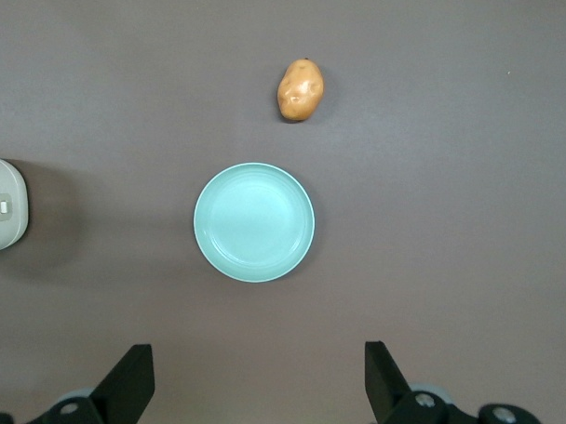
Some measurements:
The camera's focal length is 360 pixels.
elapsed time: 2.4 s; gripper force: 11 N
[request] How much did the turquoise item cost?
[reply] The photo doesn't show its price, so I can't tell.
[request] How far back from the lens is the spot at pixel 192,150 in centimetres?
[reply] approximately 59.8 cm
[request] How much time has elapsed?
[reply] 2.4 s
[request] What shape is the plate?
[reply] Round.
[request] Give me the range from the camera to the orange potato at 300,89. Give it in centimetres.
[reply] approximately 53.1 cm
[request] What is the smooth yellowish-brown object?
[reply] A potato.
